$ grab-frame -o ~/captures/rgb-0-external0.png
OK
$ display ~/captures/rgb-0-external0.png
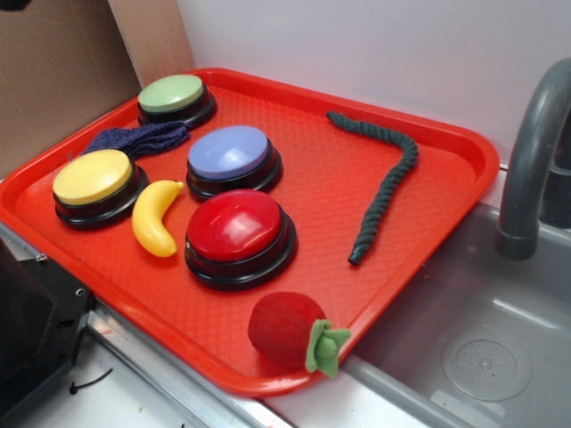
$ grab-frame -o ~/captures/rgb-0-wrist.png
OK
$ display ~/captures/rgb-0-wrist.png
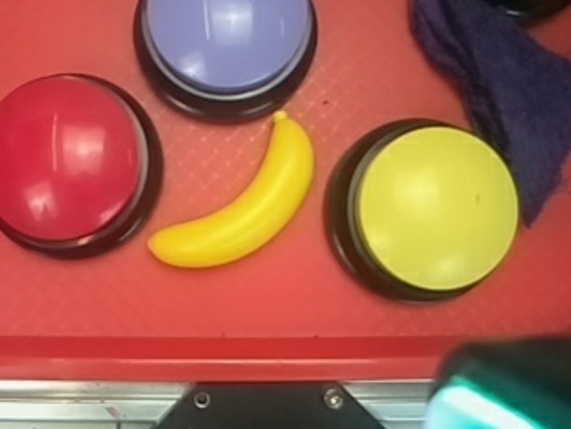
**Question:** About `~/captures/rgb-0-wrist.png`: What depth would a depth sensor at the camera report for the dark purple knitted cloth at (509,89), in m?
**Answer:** ~0.285 meters

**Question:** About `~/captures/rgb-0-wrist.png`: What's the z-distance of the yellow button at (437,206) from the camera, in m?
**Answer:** ~0.255 meters

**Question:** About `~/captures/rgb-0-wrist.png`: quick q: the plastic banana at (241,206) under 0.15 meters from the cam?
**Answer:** No

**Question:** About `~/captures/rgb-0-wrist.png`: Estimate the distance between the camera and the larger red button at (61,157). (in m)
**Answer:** ~0.240 meters

